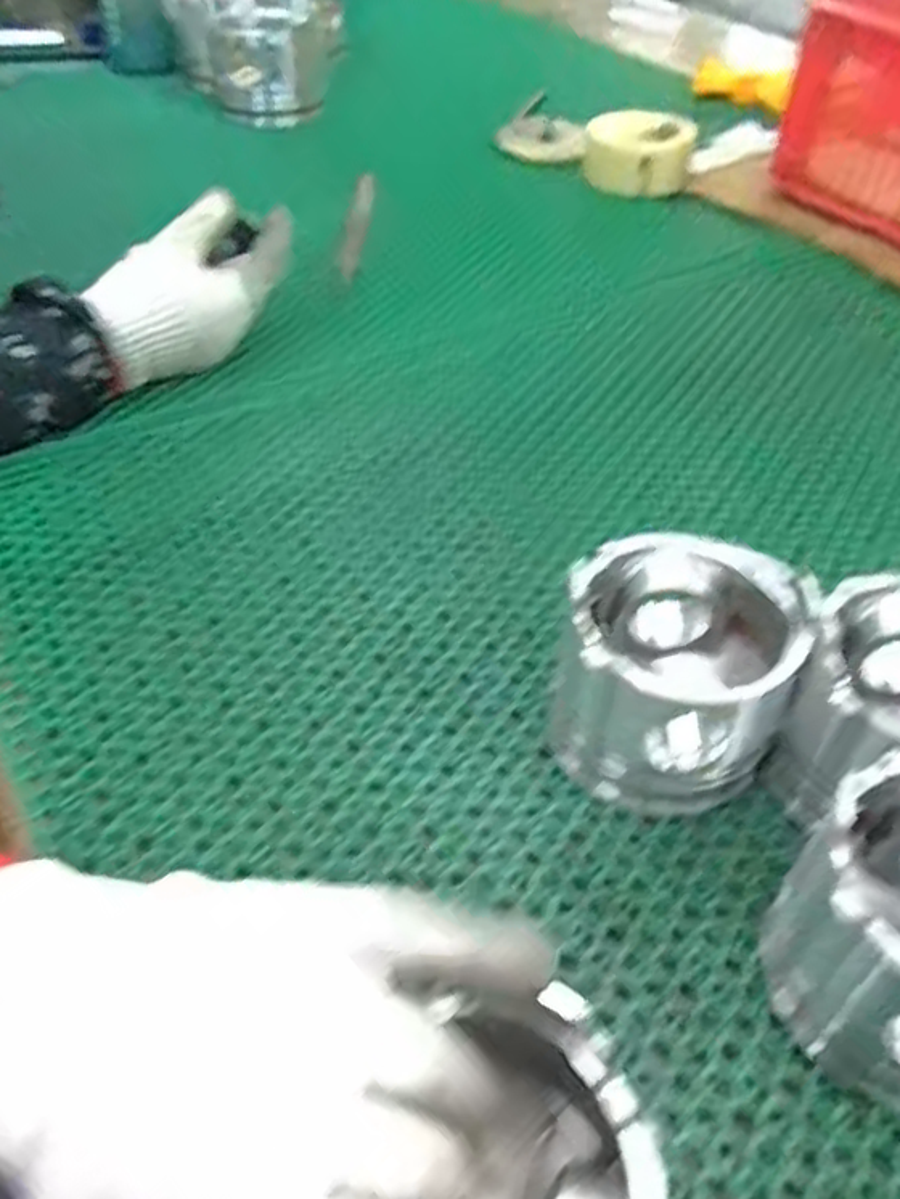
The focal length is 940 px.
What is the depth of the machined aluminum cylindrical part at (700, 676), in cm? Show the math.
Edges: (682, 533), (682, 816)
Actual size ≈ 11.8 cm
Apparent size = 816 − 533 = 283 px
Depth = focal length × actual size ÷ apparent size = 940 × 11.8 ÷ 283 = 39.2 cm
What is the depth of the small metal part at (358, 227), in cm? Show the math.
Edges: (370, 173), (343, 280)
Actual size ≈ 9.4 cm
Apparent size = √((370 − 343)² + (280 − 173)²) = 110 px
Depth = focal length × actual size ÷ apparent size = 940 × 9.4 ÷ 110 = 80.3 cm
